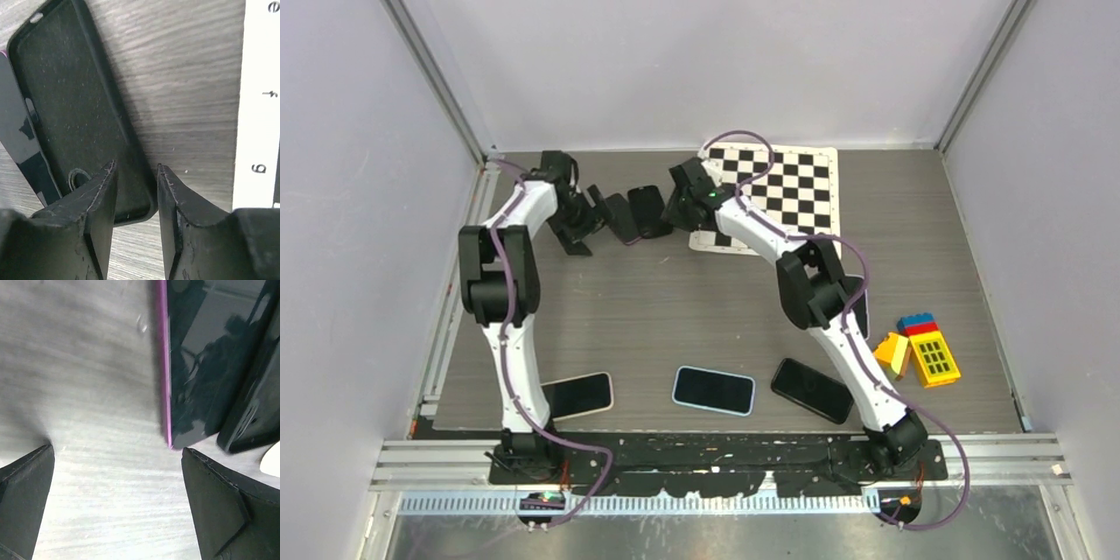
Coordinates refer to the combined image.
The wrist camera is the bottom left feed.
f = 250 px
the phone at pixel (201, 367) lateral position vs fingertips (mm): 49 right
remaining stroke from the fingertips to the phone at pixel (201, 367) (mm): 33
